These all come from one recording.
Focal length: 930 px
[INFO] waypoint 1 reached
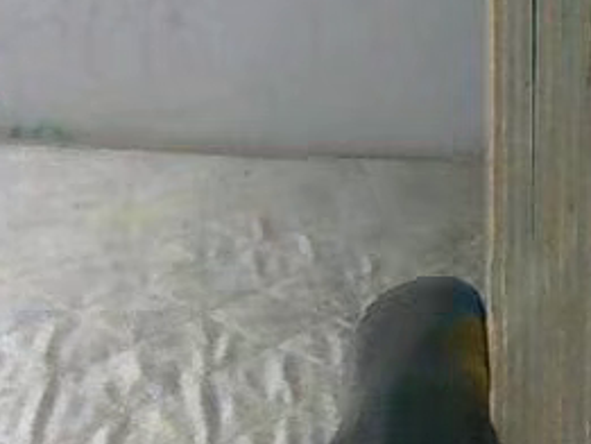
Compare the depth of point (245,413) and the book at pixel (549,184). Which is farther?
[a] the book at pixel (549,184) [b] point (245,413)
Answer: b
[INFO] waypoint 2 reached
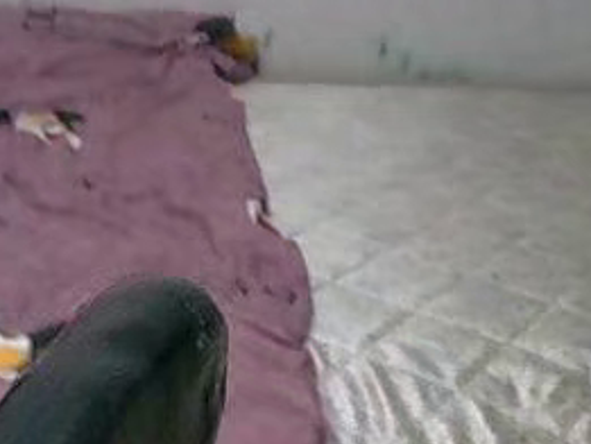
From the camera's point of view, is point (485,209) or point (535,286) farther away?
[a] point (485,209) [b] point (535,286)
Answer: a
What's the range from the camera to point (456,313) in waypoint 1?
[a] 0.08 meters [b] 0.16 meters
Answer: a
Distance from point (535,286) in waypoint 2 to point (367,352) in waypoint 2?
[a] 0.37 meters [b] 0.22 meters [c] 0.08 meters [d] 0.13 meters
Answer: b
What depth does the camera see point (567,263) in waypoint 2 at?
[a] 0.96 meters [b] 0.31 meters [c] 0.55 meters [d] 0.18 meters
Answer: a
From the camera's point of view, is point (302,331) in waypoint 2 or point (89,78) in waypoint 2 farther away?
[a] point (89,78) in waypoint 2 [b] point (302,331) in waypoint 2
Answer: a
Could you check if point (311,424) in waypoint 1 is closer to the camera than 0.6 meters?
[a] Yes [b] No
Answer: b
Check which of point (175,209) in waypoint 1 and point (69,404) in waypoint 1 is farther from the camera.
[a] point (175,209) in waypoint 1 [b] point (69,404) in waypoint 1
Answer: a
